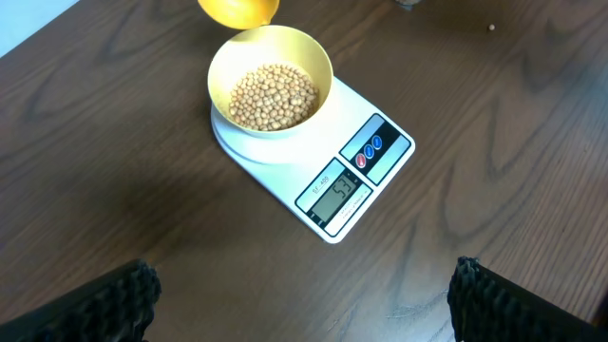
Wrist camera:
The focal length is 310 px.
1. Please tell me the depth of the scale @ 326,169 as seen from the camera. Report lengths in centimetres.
32.8
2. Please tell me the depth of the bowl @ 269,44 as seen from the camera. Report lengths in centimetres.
32.1
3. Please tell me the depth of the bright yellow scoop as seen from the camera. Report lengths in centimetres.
25.3
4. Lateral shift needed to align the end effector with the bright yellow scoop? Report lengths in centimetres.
left: 5.4
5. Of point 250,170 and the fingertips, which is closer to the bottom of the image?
The fingertips
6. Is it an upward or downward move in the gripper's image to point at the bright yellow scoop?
up
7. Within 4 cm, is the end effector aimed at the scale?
No
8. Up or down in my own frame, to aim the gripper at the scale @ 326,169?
down
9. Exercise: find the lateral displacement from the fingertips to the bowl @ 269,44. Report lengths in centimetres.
left: 3.9
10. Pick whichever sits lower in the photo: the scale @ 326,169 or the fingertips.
The fingertips
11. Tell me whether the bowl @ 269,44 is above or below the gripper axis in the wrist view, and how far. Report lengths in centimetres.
up: 5.0
